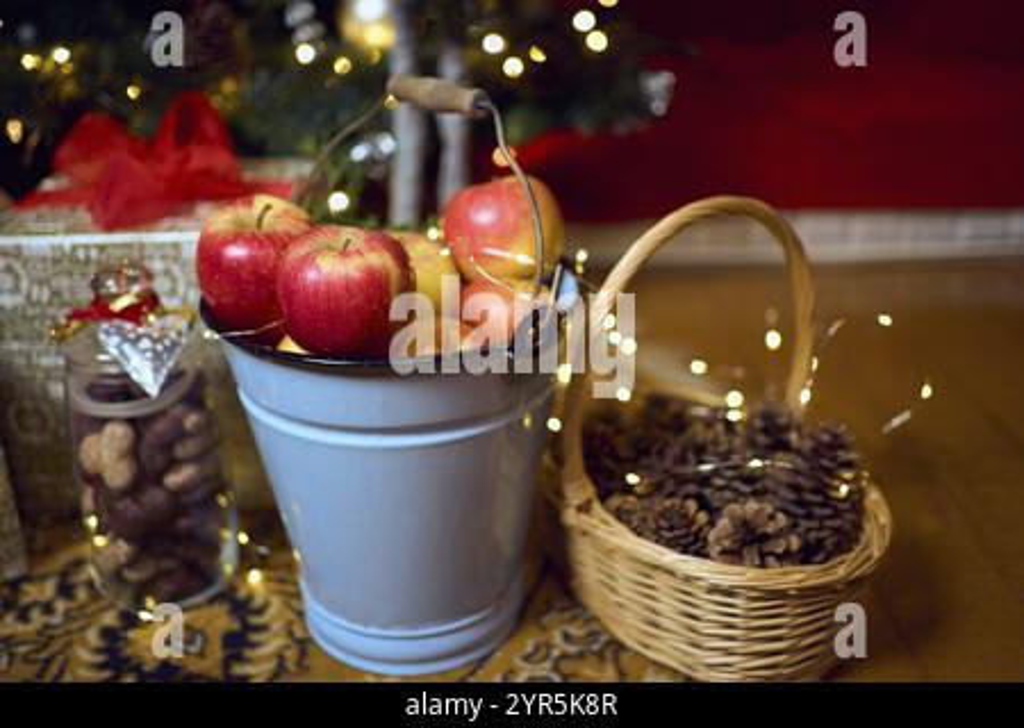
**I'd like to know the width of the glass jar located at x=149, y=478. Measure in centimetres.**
Somewhere near 9.0 centimetres.

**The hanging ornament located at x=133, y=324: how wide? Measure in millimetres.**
I'd estimate 46 millimetres.

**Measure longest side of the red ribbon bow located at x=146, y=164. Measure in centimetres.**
Approximately 15.2 centimetres.

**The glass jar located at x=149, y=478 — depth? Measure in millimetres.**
It's about 1016 millimetres away.

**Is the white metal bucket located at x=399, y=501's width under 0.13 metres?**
No.

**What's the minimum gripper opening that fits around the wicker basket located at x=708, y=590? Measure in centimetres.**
I'd say 19.3 centimetres.

